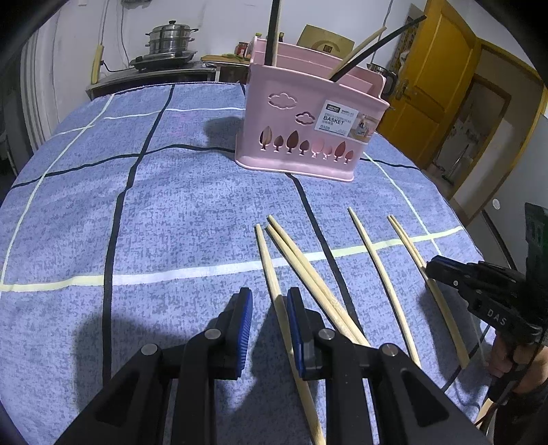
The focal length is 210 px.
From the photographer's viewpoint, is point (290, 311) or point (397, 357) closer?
point (397, 357)

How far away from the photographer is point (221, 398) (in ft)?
0.284

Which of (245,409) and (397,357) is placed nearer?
(397,357)

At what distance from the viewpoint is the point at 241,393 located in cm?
9.1

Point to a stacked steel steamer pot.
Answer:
[170,37]

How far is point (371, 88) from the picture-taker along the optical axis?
7.03 inches

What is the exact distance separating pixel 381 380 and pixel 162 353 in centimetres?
8.2

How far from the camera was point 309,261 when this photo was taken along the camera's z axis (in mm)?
154

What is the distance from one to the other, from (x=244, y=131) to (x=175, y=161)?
77 millimetres

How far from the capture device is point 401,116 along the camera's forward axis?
1124 millimetres

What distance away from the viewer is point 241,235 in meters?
0.154

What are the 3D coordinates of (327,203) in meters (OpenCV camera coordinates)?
(0.055, -0.036, 0.199)

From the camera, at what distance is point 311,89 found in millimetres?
149

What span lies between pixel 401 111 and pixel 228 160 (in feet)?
5.116

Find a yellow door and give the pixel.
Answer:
(442, 79)

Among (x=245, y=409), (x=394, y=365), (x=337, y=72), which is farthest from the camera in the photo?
(x=337, y=72)

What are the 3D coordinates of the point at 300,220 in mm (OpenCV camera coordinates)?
(24, -16, 176)

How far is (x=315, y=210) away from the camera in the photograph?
0.189 m

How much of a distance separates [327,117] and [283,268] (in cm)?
14.8
